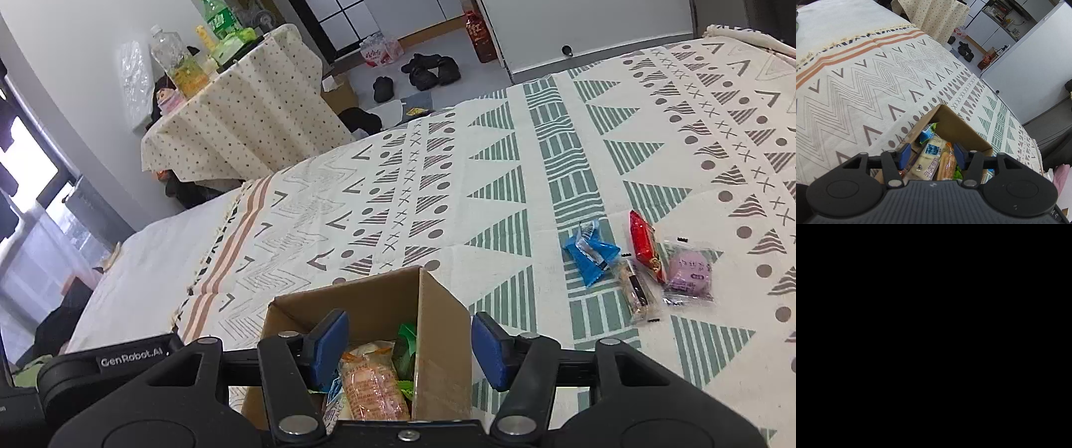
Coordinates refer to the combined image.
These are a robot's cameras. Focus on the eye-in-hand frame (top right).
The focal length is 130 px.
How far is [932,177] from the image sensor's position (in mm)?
225

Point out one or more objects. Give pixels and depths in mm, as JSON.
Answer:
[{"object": "cardboard box", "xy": [956, 127], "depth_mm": 264}, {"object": "white packet", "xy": [929, 160], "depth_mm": 227}, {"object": "blue-and-green wrapper", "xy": [928, 134], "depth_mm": 254}, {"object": "orange biscuit pack", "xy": [948, 164], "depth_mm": 229}]

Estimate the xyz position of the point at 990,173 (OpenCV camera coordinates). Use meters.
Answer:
(0.180, 0.186, 0.345)

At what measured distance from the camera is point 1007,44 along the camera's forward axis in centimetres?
187.9

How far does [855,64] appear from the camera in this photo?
305 mm

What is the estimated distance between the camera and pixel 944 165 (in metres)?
0.227

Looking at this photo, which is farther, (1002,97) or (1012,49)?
(1002,97)

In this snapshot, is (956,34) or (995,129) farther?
(956,34)

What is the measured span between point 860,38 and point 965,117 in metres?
0.478

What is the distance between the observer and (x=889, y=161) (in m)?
0.081

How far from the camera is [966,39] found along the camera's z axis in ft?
7.213

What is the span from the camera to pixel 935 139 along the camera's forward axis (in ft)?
0.924

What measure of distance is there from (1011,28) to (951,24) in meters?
2.377

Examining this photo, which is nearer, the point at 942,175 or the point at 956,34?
the point at 942,175

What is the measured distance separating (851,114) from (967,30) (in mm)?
2697

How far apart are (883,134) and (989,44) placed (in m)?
2.636

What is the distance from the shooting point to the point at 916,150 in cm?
25.6

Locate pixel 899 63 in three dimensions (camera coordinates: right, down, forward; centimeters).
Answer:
(-11.1, -16.9, 39.0)
